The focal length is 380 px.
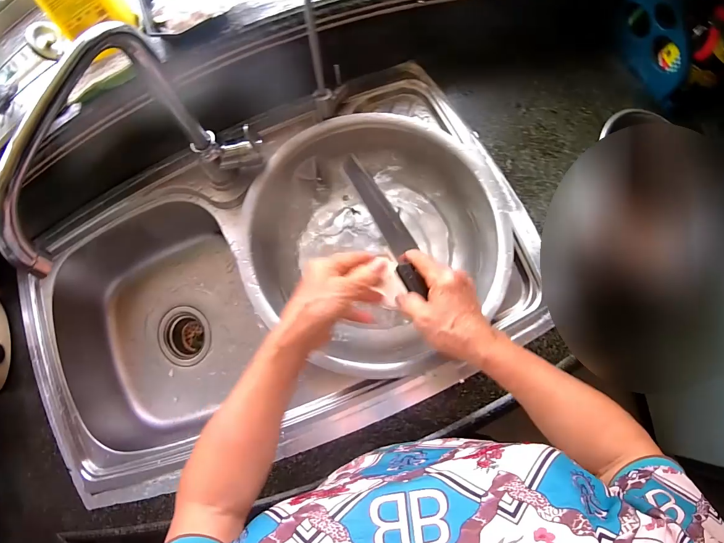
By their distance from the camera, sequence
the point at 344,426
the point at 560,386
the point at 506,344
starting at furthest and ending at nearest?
the point at 344,426 > the point at 506,344 > the point at 560,386

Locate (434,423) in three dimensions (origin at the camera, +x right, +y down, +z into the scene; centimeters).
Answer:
(8.9, 18.6, 43.2)

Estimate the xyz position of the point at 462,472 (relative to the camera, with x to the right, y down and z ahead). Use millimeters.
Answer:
(66, 131, 216)

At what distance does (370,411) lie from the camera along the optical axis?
1.430ft

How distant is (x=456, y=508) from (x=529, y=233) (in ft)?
1.279

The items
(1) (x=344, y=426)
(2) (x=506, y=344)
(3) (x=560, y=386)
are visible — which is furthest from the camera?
(1) (x=344, y=426)

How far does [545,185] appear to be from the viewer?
49.4cm

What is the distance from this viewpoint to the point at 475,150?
0.497 meters

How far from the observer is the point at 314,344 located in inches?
13.38

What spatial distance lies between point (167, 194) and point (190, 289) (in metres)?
0.212

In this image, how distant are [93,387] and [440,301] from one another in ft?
2.102

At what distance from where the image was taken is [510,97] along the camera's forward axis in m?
0.522

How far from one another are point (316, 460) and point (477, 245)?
35.5 centimetres

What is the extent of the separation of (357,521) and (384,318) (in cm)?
31.8

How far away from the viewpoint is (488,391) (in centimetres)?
44.2

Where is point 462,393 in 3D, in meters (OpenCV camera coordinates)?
(0.124, 0.151, 0.441)

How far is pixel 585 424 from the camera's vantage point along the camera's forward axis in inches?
10.89

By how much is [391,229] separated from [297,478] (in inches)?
12.92

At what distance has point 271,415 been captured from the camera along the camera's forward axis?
0.315 m

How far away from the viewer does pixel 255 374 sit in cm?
31.3

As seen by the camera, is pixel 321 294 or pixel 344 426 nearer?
pixel 321 294

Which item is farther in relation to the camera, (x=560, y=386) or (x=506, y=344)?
(x=506, y=344)
